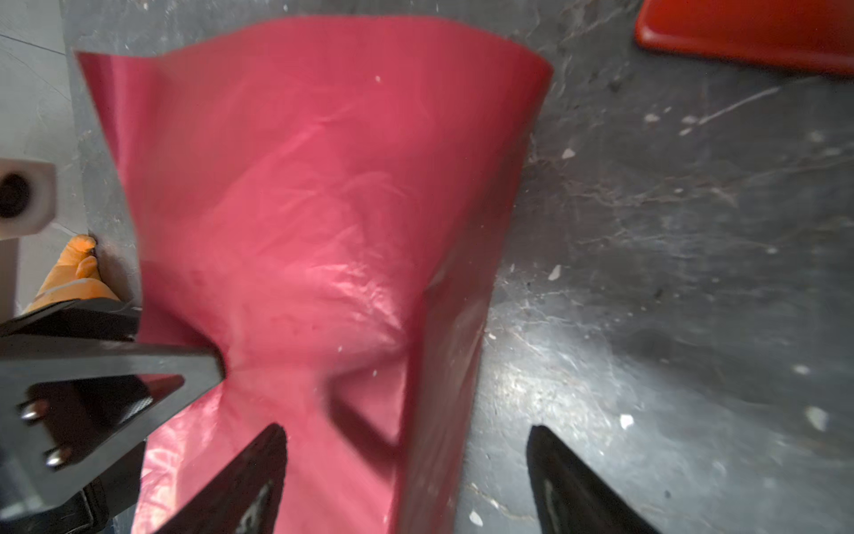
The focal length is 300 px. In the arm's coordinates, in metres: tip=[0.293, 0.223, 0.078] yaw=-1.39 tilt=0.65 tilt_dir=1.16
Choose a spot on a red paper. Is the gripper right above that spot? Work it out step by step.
Red paper: at (318, 147)
Going straight down, the gripper lands at: (476, 358)
Offset right in the image: about -0.016 m
Offset up in the image: about 0.081 m
Image right, in the arm's axes = (cos(yaw), sin(yaw)) = (cos(-1.39), sin(-1.39)) = (0.180, -0.984)
Image up, in the arm's axes = (-sin(yaw), cos(yaw)) = (0.984, 0.180)
Move = offset right * image right + offset up * image up = -0.016 * (0.180, -0.984) + 0.081 * (0.984, 0.180) = (0.077, 0.030) m
Goal = tip + move = (0.293, 0.223) + (0.077, 0.030) = (0.370, 0.253) m
Length of the move = sqrt(0.077^2 + 0.030^2) = 0.083 m
Lined up (within 0.02 m)? 0.083 >= 0.02, so no
